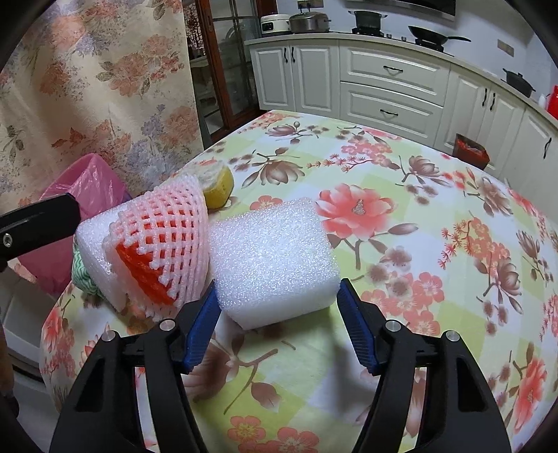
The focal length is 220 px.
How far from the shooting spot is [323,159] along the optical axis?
0.838 feet

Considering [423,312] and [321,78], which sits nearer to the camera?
[423,312]

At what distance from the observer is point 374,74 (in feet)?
3.353

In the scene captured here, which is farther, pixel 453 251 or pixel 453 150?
pixel 453 150

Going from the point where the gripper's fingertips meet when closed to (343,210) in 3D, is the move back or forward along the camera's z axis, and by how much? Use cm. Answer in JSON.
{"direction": "forward", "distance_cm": 6.9}

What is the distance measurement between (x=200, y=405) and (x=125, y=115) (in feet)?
1.786

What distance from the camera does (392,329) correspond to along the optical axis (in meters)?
0.070

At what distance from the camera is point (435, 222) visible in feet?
0.573

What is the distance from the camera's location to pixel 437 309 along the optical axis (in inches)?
4.88

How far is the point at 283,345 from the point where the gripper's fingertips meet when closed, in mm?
40

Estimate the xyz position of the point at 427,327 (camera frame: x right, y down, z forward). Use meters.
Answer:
(0.107, 0.070, 0.118)

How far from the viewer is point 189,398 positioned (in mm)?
107

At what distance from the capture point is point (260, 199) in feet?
0.724

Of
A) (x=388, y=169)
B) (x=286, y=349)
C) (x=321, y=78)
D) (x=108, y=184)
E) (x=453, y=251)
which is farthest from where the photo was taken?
(x=321, y=78)

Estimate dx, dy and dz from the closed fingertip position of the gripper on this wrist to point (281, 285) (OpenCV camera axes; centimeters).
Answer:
(0.0, -0.9, -2.5)

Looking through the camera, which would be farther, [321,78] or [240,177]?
[321,78]

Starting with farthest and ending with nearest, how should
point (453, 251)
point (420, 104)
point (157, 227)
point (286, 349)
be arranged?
1. point (420, 104)
2. point (453, 251)
3. point (286, 349)
4. point (157, 227)

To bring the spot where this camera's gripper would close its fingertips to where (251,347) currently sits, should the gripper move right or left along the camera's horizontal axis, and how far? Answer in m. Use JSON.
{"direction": "left", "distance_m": 0.021}

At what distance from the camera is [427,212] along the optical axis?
18.4 cm

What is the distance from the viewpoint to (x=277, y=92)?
1.537m

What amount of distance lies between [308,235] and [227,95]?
189.5 centimetres

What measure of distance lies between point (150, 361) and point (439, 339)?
4.27 inches

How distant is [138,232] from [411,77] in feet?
5.003

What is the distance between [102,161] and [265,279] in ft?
1.170

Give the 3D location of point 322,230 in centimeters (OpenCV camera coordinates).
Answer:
(2.5, 0.0, 12.4)

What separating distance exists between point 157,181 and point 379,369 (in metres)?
0.573

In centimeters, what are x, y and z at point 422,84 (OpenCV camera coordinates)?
(88.3, -90.7, 88.0)
